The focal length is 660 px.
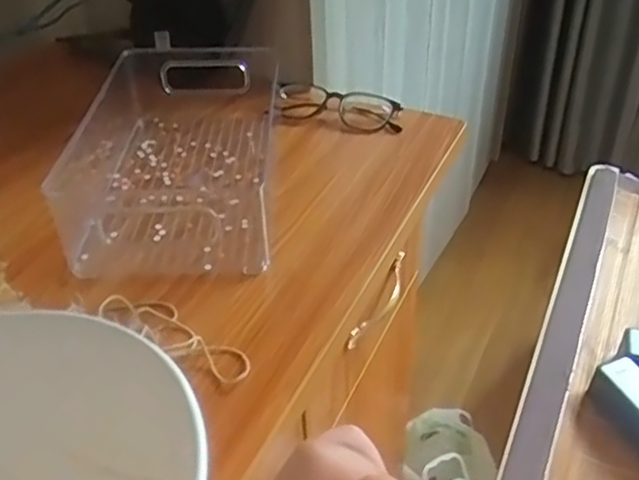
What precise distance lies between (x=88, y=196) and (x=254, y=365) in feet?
0.783

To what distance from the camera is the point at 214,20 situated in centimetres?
69.4

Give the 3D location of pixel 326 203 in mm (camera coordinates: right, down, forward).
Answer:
(6, -33, 596)

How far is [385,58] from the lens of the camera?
1.018 m

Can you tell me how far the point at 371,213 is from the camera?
0.617 meters

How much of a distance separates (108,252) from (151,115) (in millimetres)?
218

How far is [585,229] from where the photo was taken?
1.137 meters

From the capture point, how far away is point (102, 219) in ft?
1.775

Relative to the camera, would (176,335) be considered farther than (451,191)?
No

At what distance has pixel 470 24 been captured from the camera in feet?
4.818

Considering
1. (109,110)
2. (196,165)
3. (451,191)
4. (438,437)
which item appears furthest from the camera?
(451,191)

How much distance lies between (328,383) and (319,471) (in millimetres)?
378

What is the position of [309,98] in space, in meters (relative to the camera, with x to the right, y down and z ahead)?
(-0.011, -0.150, 0.704)

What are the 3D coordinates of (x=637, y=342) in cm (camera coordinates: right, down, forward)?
(40.2, 12.9, 81.3)

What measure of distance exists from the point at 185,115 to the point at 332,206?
0.194m

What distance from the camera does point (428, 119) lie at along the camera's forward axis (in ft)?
2.166

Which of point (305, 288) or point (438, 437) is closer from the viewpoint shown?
point (305, 288)

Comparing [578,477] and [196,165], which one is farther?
[578,477]

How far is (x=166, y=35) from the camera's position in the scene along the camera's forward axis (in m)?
0.727

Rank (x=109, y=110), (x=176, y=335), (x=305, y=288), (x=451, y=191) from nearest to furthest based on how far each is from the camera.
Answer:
(x=176, y=335)
(x=305, y=288)
(x=109, y=110)
(x=451, y=191)

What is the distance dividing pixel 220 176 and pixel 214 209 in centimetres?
5.0

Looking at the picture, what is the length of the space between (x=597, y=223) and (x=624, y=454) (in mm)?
492

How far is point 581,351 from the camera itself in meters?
0.848
